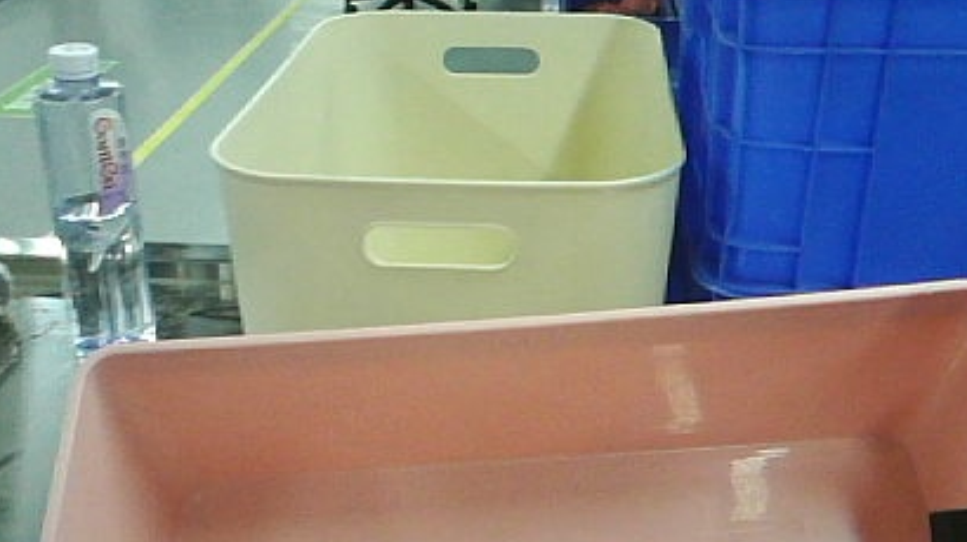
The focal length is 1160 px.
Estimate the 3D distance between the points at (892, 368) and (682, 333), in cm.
9.2
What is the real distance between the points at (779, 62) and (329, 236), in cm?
24.7
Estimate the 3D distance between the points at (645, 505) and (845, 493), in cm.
8.1
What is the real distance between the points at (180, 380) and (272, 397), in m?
0.034
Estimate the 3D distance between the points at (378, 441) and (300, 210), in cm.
18.8
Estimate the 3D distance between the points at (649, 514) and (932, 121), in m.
0.270
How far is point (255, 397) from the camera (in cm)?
42.4
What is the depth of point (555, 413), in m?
0.450
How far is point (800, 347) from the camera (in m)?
0.419
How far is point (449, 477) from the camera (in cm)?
47.7
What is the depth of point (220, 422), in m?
0.439
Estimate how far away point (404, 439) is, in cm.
45.8
